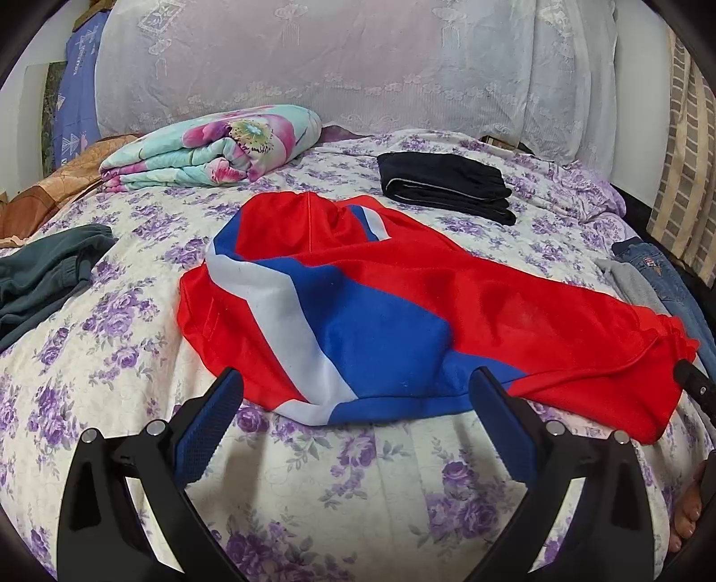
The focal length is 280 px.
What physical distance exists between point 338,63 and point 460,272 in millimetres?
734

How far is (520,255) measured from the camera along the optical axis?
314 millimetres

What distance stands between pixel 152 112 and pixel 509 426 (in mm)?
1118

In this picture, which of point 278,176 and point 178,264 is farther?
point 278,176

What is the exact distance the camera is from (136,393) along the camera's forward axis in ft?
0.37

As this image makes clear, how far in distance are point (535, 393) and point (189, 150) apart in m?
0.57

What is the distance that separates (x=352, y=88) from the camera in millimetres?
619

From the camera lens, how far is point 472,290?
0.639 feet

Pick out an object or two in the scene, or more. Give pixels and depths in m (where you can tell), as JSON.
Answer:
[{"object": "floral quilt", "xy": [210, 147], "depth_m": 0.364}, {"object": "dark green garment", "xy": [40, 277]}]

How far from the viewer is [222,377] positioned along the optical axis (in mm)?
95

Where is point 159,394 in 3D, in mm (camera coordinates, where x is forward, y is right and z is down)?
(123, -114, 59)

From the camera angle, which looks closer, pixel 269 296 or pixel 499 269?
pixel 269 296

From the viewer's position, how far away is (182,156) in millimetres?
373

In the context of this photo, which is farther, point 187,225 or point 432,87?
point 432,87

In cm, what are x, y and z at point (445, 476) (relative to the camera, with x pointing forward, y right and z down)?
(10.6, 4.3, 8.8)

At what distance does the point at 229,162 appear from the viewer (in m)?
0.37

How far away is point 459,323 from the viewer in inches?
6.96

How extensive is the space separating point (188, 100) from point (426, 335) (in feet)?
3.19
